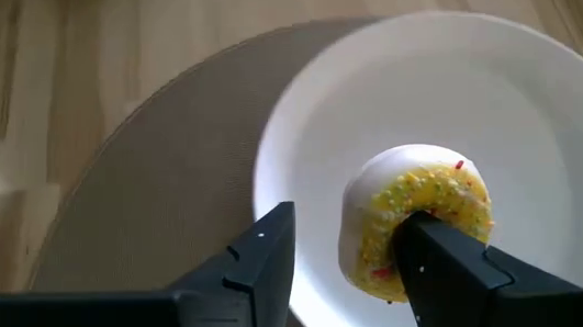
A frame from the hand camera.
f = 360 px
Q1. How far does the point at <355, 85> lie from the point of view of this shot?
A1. It's roughly 0.204 metres from the lens.

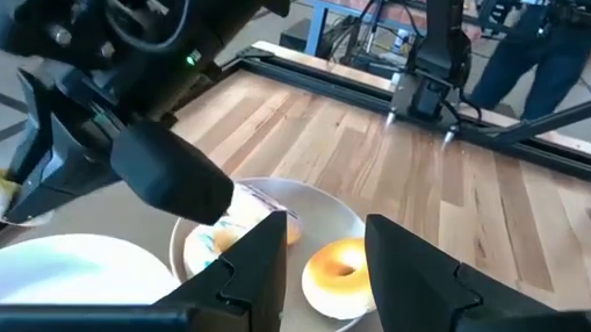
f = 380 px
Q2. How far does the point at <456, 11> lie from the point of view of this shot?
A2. It's roughly 0.528 metres from the lens.

